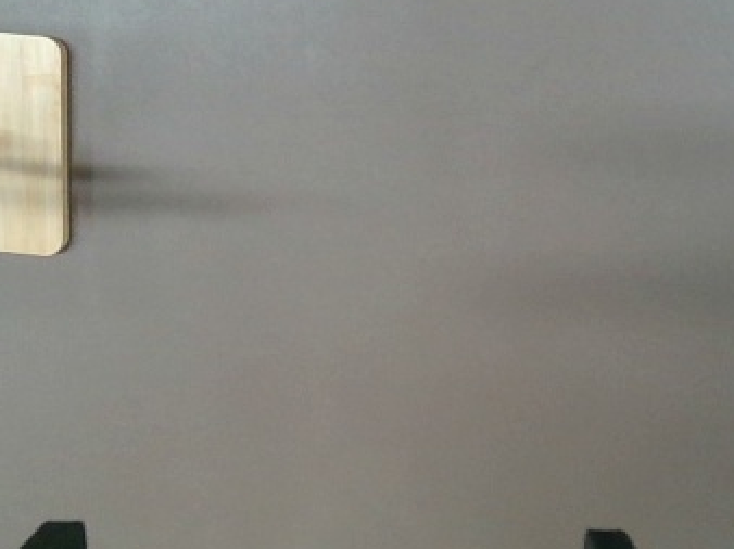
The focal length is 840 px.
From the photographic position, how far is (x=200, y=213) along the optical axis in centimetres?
63.2

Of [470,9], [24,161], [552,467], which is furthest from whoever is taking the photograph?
[552,467]

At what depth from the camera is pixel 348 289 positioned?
2.102ft

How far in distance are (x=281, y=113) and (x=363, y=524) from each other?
0.337 m

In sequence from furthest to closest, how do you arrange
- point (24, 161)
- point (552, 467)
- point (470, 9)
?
point (552, 467)
point (24, 161)
point (470, 9)

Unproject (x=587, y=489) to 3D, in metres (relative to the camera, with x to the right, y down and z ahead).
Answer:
(0.177, 0.173, 0.674)

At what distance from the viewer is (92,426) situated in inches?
26.94

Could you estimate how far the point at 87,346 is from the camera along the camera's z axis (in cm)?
66.6

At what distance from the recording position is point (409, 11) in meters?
0.584

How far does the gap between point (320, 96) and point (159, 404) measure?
0.904ft

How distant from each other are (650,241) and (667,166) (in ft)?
0.188

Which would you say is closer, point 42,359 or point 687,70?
point 687,70

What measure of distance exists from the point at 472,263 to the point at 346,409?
15.3cm

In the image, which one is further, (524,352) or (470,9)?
(524,352)

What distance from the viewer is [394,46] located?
59.0 centimetres

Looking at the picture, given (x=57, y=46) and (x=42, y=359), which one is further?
(x=42, y=359)

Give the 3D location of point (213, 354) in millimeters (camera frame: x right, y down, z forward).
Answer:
(-119, 62, 661)

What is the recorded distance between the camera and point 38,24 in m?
0.601

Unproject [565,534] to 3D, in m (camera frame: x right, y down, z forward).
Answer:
(0.163, 0.213, 0.686)

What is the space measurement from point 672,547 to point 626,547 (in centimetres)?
61.2

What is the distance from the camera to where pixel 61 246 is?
63.4 cm

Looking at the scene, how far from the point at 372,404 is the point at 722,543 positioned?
12.16 inches

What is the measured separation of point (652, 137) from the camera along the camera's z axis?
59.6 centimetres
